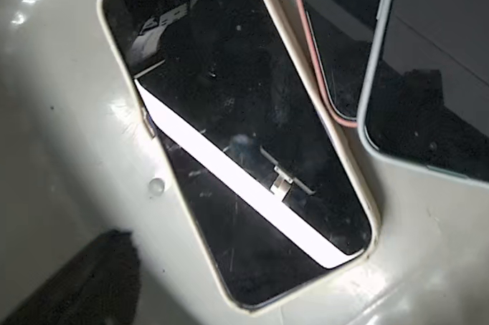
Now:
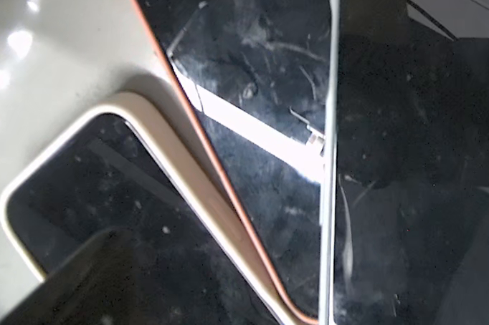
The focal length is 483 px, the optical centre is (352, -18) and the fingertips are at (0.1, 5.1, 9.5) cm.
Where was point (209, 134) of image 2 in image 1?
out of view
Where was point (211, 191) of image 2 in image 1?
[283, 4]
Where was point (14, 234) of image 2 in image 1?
[105, 19]
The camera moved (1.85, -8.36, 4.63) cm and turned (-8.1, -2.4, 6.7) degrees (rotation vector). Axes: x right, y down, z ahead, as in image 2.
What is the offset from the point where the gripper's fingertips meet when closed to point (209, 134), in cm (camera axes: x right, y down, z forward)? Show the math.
Match in image 1: out of view, so can't triangulate
Estimated depth ~ 15.9 cm
Right of the camera ~ -4.7 cm
Down from the camera ~ 4.7 cm
From the fingertips = (right, down, depth) - fingertips = (-4.7, 4.7, 15.9) - (0.1, 5.1, 9.5) = (-4.8, -0.4, 6.4) cm
Between the fingers? no
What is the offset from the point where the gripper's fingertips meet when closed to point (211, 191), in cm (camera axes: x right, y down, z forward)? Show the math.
Match in image 1: (283, 4)
Lens distortion: small
With the camera's turn undone = (283, 4) rotated by (8.1, 2.4, -6.7) degrees = (302, -58)
Parallax in y = -58 - 191 = -249 px
Pixels from centre = -58 - (-18) = -40 px
Depth = (focal length * move down - pixels from centre * move ahead) / parallax = (483 * (-8.36) - (-40) * 4.63) / (-249) = (-4037.88 - (-185.2)) / (-249) = -3852.68 / (-249) = 15.5 cm
Right of the camera ~ -4.5 cm
Down from the camera ~ 6.3 cm
From the fingertips = (right, down, depth) - fingertips = (-4.5, 6.3, 15.5) - (0.1, 5.1, 9.5) = (-4.6, 1.2, 6.0) cm
Between the fingers? no
